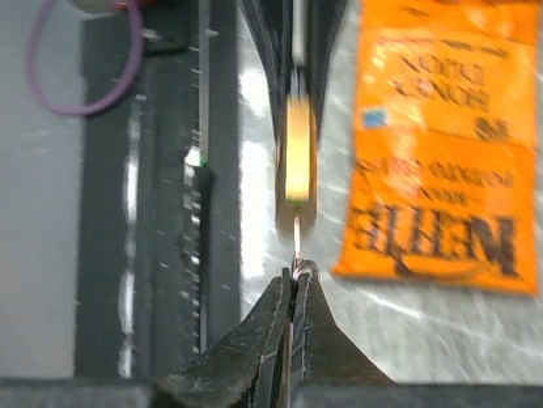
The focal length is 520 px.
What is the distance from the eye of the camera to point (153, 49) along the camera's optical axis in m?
0.534

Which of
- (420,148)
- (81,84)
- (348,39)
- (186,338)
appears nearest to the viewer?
(420,148)

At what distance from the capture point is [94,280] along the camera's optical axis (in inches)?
19.11

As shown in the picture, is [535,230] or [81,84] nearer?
[535,230]

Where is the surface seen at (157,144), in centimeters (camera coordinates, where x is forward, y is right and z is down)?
(51.0, -10.9, -5.7)

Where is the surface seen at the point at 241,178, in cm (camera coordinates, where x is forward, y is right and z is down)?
(49.0, -2.8, -2.4)

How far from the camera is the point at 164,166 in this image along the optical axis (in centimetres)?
50.4

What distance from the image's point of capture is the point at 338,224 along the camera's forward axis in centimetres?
45.9

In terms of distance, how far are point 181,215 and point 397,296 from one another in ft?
0.693

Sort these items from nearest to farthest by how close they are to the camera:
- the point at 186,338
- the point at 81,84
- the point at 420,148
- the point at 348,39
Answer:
the point at 420,148 → the point at 186,338 → the point at 348,39 → the point at 81,84

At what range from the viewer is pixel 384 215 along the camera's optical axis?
41.5 cm

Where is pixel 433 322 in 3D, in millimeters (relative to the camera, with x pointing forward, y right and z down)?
(422, 137, 100)

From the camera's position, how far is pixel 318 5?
0.159m

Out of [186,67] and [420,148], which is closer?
[420,148]

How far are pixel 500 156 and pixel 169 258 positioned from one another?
308mm

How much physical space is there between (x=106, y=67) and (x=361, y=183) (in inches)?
11.46

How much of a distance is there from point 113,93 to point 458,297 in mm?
379

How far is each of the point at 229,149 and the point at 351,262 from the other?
0.166m

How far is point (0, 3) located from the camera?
0.588 meters

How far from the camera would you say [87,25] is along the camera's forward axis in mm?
558

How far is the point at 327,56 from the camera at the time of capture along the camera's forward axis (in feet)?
0.552

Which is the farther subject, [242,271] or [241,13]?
[241,13]

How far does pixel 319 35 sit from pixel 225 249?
0.332 meters
